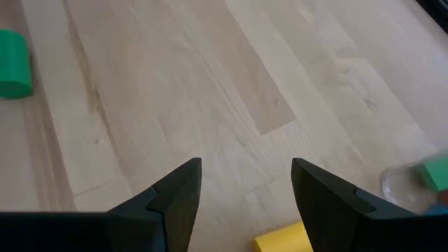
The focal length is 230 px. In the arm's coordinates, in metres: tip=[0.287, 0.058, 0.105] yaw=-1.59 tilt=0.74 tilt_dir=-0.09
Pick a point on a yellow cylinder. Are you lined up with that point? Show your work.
Yellow cylinder: at (287, 240)
Spot straight below the gripper: (229, 191)
Offset right in the picture ≈ 0.046 m
Offset up in the picture ≈ -0.041 m
Picture right, in the arm's axes = (cos(yaw), sin(yaw)) = (cos(-1.59), sin(-1.59)) = (-0.019, -1.000)
Picture up, in the arm's axes = (-sin(yaw), cos(yaw)) = (1.000, -0.019)
Move = offset right × picture right + offset up × picture up = 0.046 × (-0.019, -1.000) + (-0.041) × (1.000, -0.019) = (-0.042, -0.045) m
Target = tip + move = (0.287, 0.058) + (-0.042, -0.045) = (0.245, 0.013) m
Distance to move = √((-0.042)² + (-0.045)²) = 0.062 m
Lined up (within 0.02 m)? 0.062 ≥ 0.02, so no
